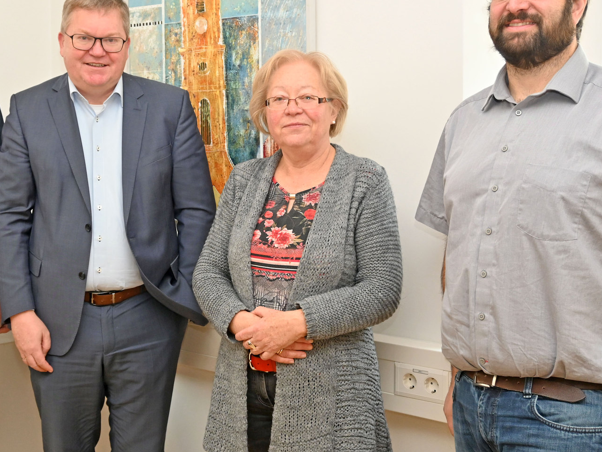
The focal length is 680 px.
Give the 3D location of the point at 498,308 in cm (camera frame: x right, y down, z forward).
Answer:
(40, 17, 145)

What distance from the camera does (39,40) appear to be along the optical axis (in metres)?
2.94

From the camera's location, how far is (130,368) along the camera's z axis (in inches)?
80.4

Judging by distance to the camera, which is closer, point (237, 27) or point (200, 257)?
point (200, 257)

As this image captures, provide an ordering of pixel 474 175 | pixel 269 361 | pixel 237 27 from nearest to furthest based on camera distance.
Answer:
pixel 474 175 → pixel 269 361 → pixel 237 27

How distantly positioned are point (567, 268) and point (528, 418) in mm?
306

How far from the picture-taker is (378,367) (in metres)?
1.93

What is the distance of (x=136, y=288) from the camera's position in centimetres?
207

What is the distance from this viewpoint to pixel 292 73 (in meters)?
1.86

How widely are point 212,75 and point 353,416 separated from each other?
1326mm

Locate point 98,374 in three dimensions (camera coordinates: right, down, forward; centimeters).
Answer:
(-61, 45, 202)

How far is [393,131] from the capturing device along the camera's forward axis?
2081 mm

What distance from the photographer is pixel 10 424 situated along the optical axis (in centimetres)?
279

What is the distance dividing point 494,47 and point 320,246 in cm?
62

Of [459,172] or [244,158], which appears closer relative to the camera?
[459,172]

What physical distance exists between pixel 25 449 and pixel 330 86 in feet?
6.78

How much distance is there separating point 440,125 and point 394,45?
0.28m

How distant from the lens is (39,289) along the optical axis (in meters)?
2.00

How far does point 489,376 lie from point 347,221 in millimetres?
511

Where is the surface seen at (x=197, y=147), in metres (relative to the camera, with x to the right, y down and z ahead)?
(-0.33, -0.25, 2.14)

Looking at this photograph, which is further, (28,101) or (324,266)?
(28,101)

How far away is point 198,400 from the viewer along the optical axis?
261 cm

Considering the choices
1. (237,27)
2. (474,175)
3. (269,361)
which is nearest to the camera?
(474,175)
